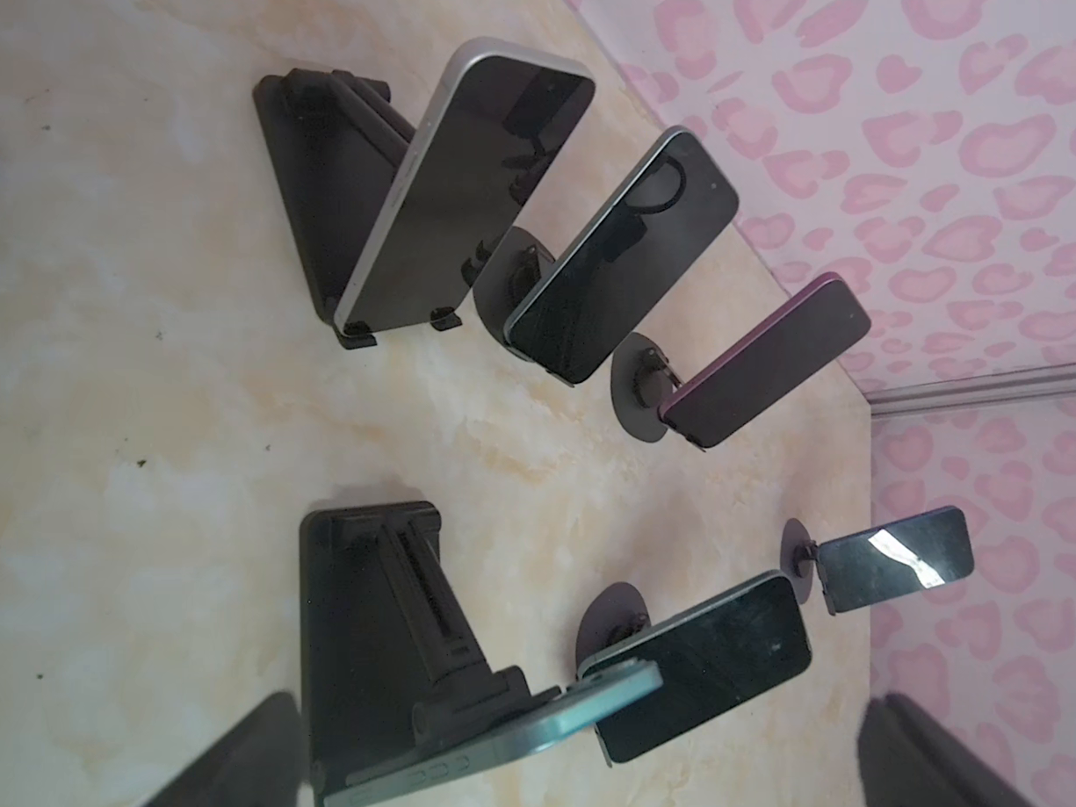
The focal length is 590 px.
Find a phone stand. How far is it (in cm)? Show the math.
Pixel: (641, 378)
Endpoints: (628, 433), (653, 343)
Size in the image = sqrt((653 - 628)**2 + (433 - 343)**2) = 93 px
Actual size ~ 7.4 cm
Depth = focal length * actual size / size in the image = 590 * 7.4 / 93 = 46.9 cm
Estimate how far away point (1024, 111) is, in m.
0.517
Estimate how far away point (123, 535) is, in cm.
22.5
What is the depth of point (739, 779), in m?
0.513
